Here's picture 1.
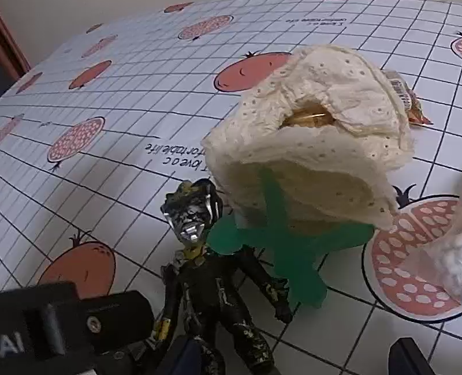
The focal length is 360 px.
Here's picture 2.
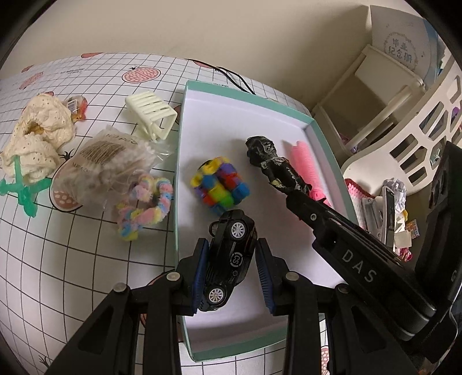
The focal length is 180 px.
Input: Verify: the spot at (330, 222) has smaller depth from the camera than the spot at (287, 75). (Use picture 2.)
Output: yes
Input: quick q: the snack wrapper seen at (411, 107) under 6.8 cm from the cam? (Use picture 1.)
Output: no
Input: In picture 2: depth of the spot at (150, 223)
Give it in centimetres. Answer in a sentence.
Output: The z-distance from the camera to the spot at (150, 223) is 10.9 cm.
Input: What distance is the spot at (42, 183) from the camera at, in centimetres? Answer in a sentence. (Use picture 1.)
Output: The spot at (42, 183) has a depth from the camera of 29.5 cm.
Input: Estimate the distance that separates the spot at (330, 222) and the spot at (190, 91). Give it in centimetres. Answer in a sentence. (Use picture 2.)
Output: Measured point to point, the spot at (330, 222) and the spot at (190, 91) are 22.9 cm apart.
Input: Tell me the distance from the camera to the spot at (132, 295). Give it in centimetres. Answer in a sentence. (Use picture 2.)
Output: The camera sees the spot at (132, 295) at a depth of 6.5 cm.
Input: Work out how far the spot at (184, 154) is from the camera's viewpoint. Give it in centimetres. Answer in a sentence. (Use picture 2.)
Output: As far as I can tell, the spot at (184, 154) is 17.2 cm from the camera.
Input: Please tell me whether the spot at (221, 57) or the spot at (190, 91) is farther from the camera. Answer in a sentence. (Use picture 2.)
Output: For the spot at (221, 57) versus the spot at (190, 91), the deeper object is the spot at (221, 57).
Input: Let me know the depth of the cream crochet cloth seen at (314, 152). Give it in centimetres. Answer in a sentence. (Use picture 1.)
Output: The camera is separated from the cream crochet cloth seen at (314, 152) by 12.2 cm.
